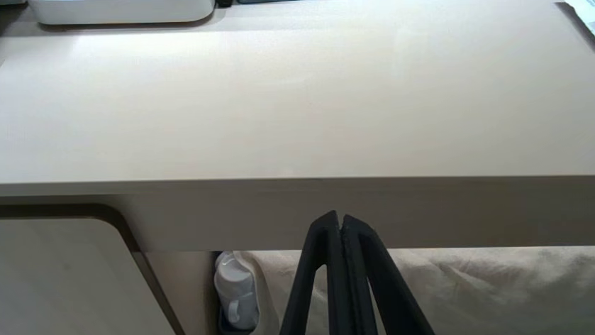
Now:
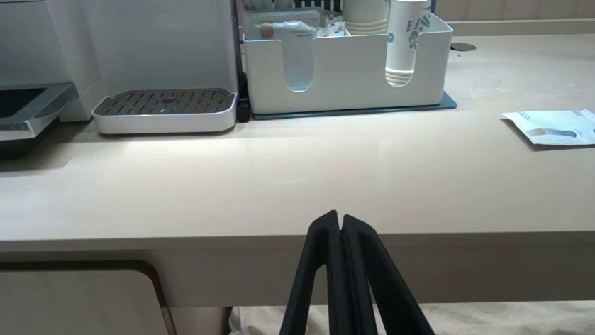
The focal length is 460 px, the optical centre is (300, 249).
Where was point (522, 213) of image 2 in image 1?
[580, 145]
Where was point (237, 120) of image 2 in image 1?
[217, 4]
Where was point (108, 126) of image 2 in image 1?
[49, 14]
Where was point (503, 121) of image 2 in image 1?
[559, 7]
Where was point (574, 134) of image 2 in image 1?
out of view
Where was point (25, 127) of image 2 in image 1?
out of view
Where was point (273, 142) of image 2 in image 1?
[263, 37]
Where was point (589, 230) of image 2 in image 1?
out of view
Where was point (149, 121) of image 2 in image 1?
[101, 7]
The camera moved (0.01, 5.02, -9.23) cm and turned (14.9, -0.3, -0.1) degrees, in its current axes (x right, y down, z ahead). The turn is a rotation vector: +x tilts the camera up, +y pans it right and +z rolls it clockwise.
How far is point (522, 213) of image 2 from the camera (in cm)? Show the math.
In image 1: (580, 145)
Lens distortion: small
Corrected for the turn = (580, 145) rotated by (-14.9, 0.3, 0.1) degrees = (577, 267)
Disparity in x = 577 - 522 = 55 px
Pixels from centre = 577 - 300 = 277 px
Depth = (focal length * move right - pixels from centre * move ahead) / disparity = (460 * 0.01 - 277 * (-9.23)) / 55 = (4.6 - (-2556.71)) / 55 = 2561.31 / 55 = 46.6 cm
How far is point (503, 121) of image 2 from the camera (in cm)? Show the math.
In image 1: (559, 7)
Lens distortion: small
Corrected for the turn = (559, 7) rotated by (-14.9, 0.3, 0.1) degrees = (538, 144)
Disparity in x = 538 - 503 = 35 px
Pixels from centre = 538 - 300 = 238 px
Depth = (focal length * move right - pixels from centre * move ahead) / disparity = (460 * 0.01 - 238 * (-9.23)) / 35 = (4.6 - (-2196.74)) / 35 = 2201.34 / 35 = 62.9 cm
